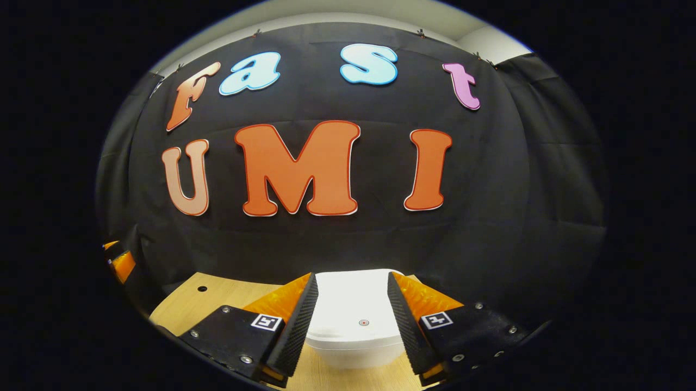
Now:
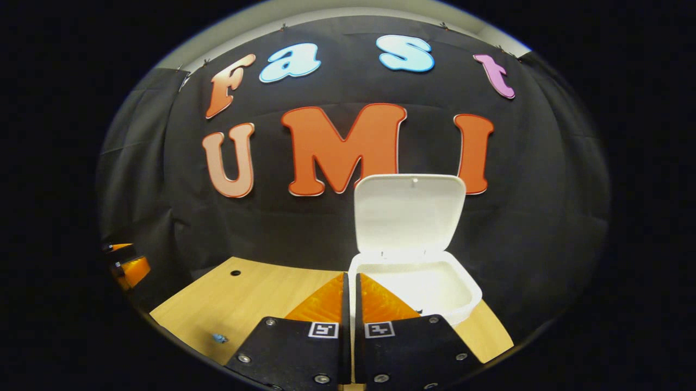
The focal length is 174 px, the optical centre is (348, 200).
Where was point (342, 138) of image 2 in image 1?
[293, 158]
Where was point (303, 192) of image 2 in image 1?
[257, 212]
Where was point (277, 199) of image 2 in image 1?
[233, 218]
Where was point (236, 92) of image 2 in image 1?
[195, 104]
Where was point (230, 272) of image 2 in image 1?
[198, 288]
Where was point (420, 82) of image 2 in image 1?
[379, 96]
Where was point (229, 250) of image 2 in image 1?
[193, 266]
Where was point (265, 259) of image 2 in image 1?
[227, 275]
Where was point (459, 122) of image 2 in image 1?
[415, 138]
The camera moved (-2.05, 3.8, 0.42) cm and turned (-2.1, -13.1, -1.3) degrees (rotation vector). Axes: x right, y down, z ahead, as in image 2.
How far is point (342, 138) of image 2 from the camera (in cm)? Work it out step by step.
In image 1: (293, 158)
Lens distortion: too large to triangulate
Estimated depth ~ 37.8 cm
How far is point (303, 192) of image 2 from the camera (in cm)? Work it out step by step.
In image 1: (257, 212)
Lens distortion: too large to triangulate
Estimated depth ~ 43.2 cm
